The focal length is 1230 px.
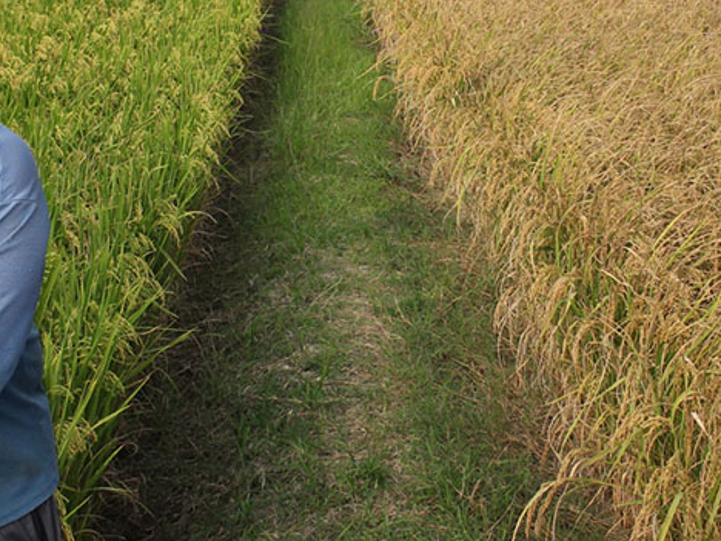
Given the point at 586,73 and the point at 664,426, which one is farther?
the point at 586,73

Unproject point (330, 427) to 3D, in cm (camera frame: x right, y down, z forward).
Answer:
(-9, 43, 342)

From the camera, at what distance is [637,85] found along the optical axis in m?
4.65

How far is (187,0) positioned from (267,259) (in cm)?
322

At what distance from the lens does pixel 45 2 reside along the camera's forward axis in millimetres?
7187

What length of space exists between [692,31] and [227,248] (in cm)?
239

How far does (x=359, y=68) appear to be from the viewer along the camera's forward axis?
25.3 feet

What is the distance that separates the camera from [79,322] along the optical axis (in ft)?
9.21

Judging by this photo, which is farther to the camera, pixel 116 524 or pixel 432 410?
pixel 432 410

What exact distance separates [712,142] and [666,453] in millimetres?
1409

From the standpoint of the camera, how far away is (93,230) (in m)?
3.44

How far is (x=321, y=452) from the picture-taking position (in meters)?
3.28

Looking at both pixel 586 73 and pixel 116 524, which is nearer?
pixel 116 524

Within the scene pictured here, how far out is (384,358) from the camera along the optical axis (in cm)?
386

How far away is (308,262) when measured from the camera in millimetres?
4599

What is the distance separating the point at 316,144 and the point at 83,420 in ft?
11.9

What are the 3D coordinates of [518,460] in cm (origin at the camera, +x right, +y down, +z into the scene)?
(40, 49, 329)

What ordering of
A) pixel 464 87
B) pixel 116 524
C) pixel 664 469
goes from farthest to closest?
1. pixel 464 87
2. pixel 116 524
3. pixel 664 469

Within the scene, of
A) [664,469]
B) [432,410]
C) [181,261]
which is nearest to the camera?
[664,469]

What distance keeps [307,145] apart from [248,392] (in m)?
2.58

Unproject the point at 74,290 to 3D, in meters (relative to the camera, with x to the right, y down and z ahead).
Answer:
(-0.71, 0.05, 3.00)

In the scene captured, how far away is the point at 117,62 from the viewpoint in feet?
17.9

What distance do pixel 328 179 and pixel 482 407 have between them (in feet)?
7.16
